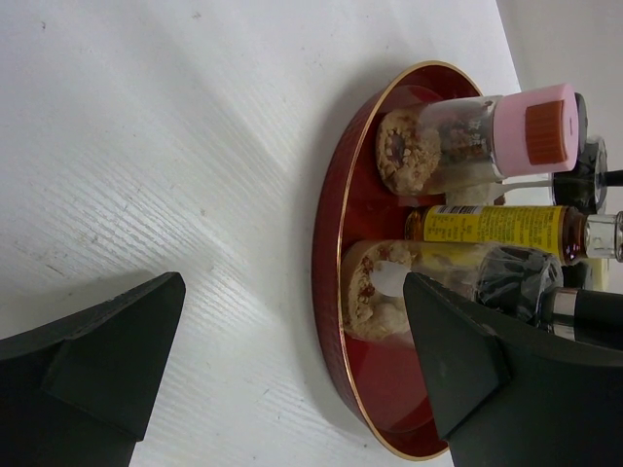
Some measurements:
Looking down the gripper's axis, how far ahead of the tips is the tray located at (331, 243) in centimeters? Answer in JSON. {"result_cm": 4.5}
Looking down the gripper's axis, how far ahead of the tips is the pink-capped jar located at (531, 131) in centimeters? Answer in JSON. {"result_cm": 8.5}
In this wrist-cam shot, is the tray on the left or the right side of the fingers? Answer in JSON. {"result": "right"}
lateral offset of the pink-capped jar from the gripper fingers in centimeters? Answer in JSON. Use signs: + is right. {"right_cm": 12.3}
